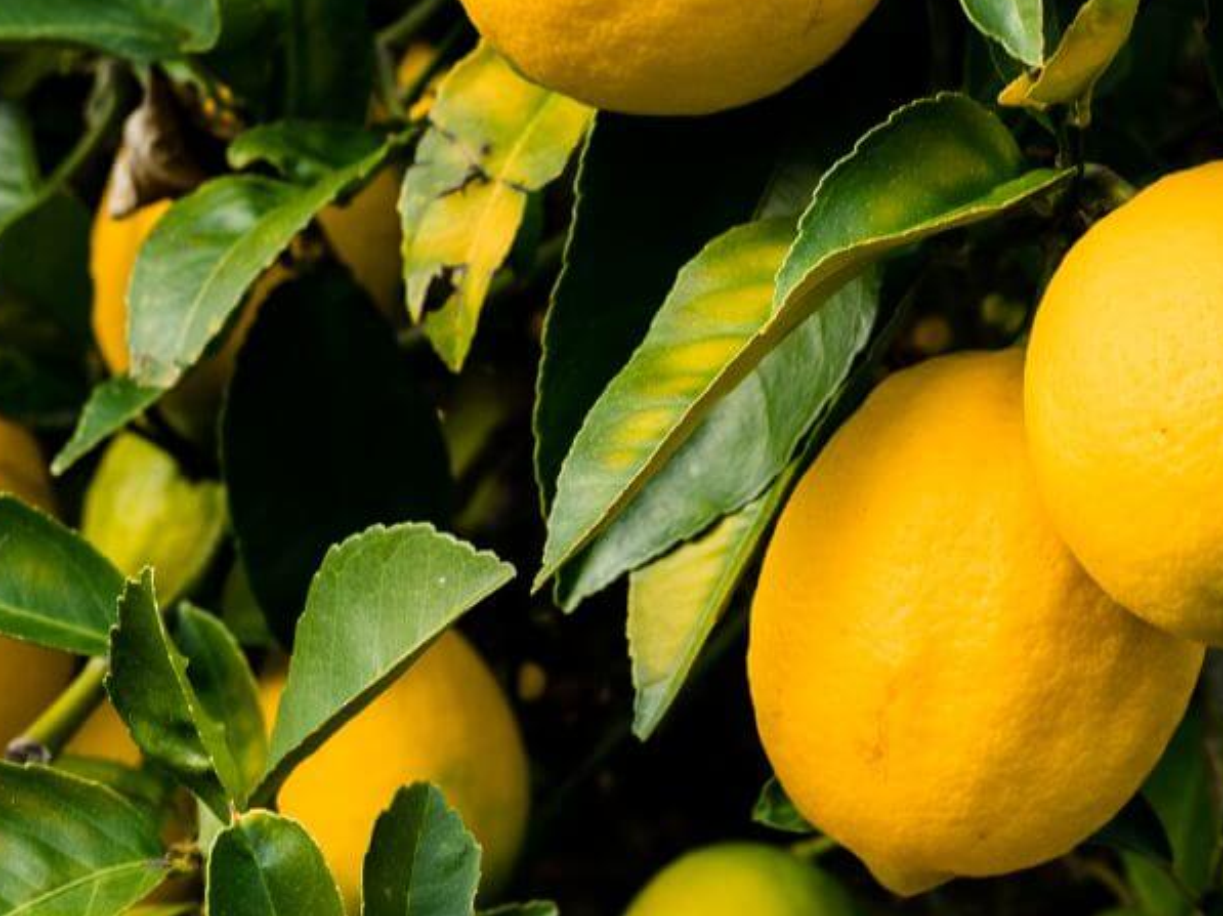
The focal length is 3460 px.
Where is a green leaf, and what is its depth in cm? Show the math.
Location: (779, 296)
Opposite edges: (533, 580), (992, 115)
Size in pixels = √((992 − 533)² + (580 − 115)²) = 653 px
True size ≈ 9.3 cm
Distance from the camera = focal length × true size / size in pixels = 3460 × 9.3 / 653 = 49.3 cm
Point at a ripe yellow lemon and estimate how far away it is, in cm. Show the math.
Location: (949, 642)
Opposite edges: (886, 382), (1004, 869)
Size in pixels = √((1004 − 886)² + (869 − 382)²) = 501 px
True size ≈ 7.4 cm
Distance from the camera = focal length × true size / size in pixels = 3460 × 7.4 / 501 = 51.1 cm
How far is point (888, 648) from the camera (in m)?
0.505
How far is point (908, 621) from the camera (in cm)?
50.4
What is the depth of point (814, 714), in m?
0.518
